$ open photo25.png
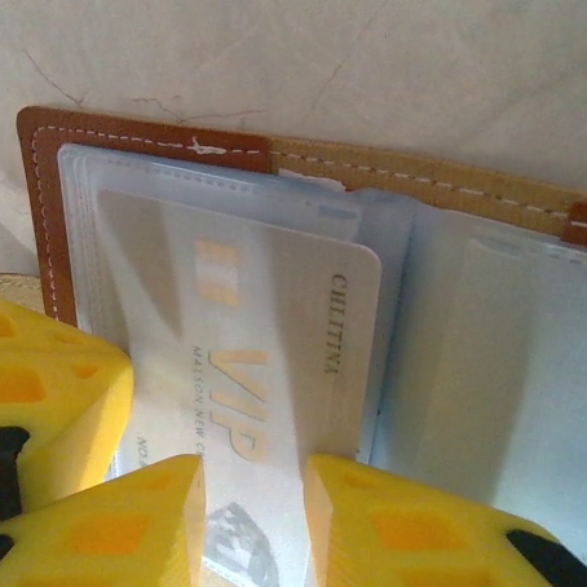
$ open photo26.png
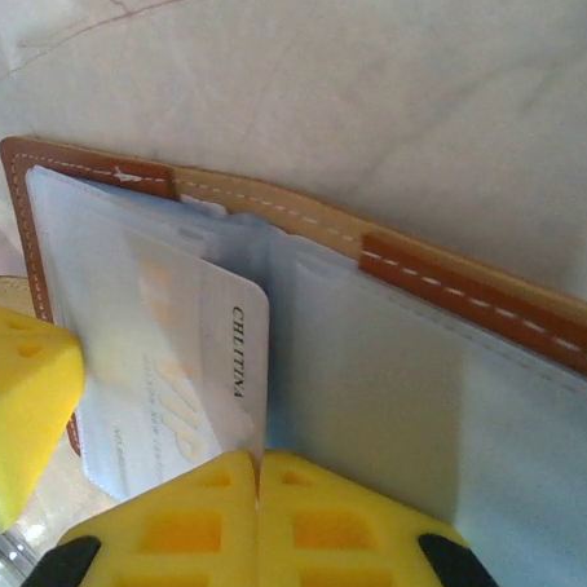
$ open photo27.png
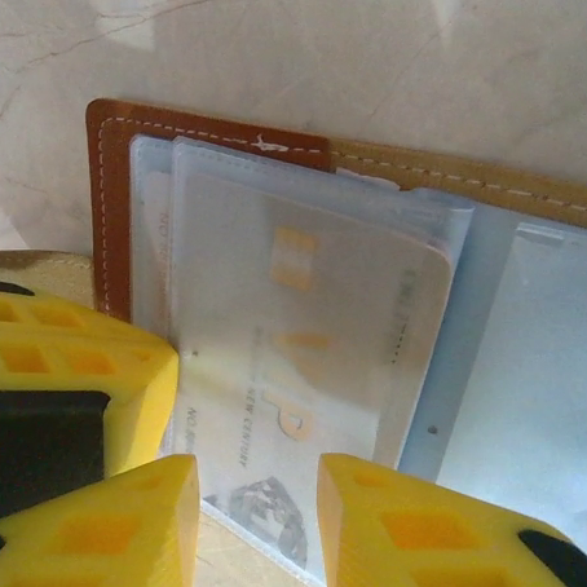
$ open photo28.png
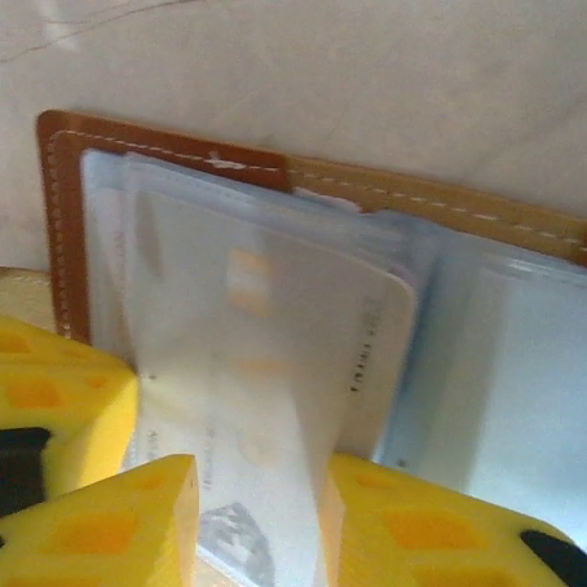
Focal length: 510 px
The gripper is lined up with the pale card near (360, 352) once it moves 1 inch right and 1 inch up.
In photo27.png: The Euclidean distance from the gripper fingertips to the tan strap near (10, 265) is 3 inches.
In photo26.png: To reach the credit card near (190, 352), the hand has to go left.
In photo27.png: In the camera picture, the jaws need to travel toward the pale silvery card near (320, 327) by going up.
